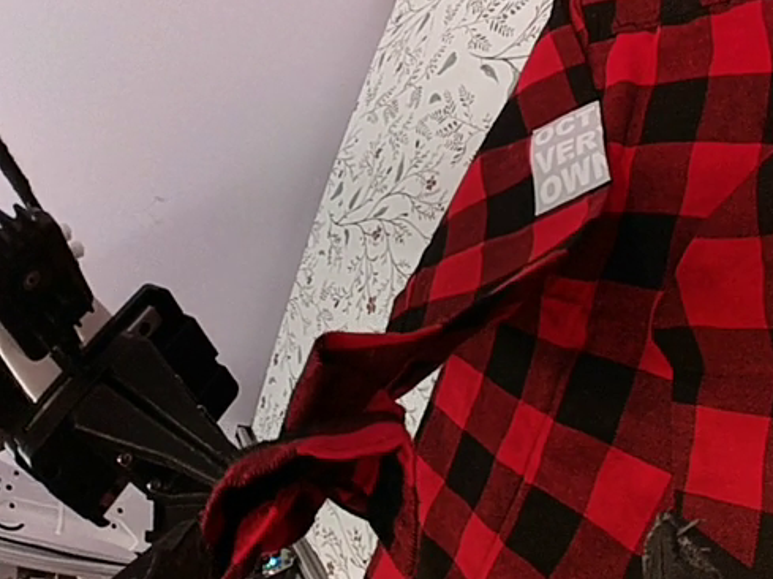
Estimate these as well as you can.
### Which way should the cloth located at (x=690, y=340) be pushed to move it toward the nearest side edge of the photo, right or left?
right

### Reading the photo right to left like a line of Arabic text, do you come to the cloth located at (x=690, y=340) before or after the photo's centre?
before

